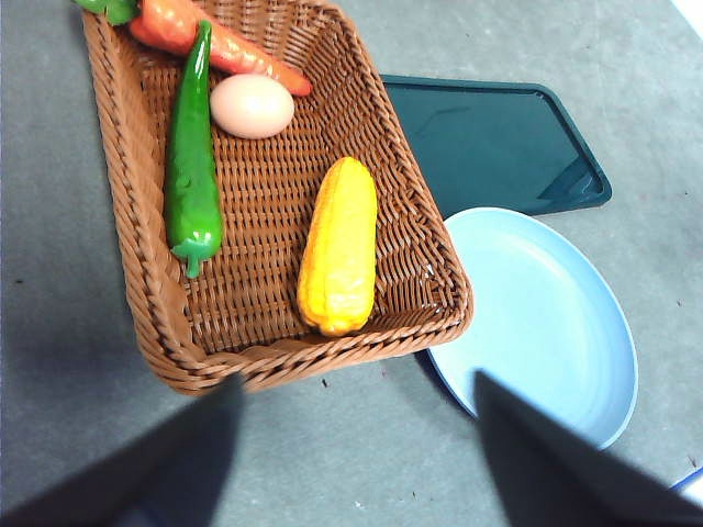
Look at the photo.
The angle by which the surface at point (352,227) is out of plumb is 85 degrees.
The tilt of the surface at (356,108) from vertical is 23 degrees.
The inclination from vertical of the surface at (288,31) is 20 degrees.
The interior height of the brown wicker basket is 5.7 centimeters.
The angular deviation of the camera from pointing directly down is 36 degrees.
